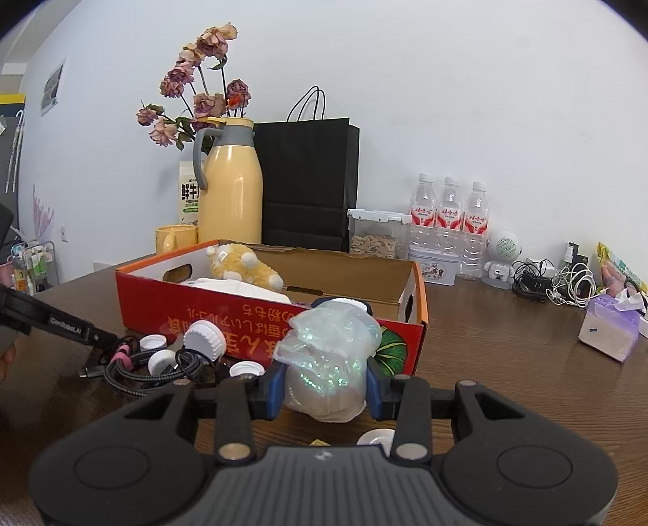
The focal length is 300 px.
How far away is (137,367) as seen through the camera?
23.8 cm

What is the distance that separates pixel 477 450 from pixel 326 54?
878 millimetres

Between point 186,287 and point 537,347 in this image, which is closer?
point 186,287

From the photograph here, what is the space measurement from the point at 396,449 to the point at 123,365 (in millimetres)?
249

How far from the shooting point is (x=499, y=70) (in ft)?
1.643

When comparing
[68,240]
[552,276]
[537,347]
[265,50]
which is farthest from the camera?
[68,240]

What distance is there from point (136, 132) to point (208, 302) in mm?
1079

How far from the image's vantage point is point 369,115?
0.648 m

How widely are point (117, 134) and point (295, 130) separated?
2.938 feet

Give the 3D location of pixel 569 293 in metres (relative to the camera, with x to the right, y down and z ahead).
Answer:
(0.566, 0.004, 0.527)

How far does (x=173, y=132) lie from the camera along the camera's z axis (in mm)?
600

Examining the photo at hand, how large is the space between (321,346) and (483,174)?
2.236ft

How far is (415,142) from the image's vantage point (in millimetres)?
636

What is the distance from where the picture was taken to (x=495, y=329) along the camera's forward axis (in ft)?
1.266

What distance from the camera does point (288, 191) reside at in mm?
661

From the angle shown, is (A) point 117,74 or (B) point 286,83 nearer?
(B) point 286,83

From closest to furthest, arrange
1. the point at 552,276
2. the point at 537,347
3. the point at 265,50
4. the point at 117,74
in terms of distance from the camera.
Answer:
the point at 537,347 < the point at 552,276 < the point at 265,50 < the point at 117,74

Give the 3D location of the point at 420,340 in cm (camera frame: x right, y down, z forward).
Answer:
(7.2, 3.6, 21.7)

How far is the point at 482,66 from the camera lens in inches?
20.21

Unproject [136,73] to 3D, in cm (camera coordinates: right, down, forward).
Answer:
(-77.2, -89.7, 80.4)

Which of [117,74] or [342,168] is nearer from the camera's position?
[342,168]

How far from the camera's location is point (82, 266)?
1.204 m

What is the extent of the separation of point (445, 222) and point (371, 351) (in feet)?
1.896
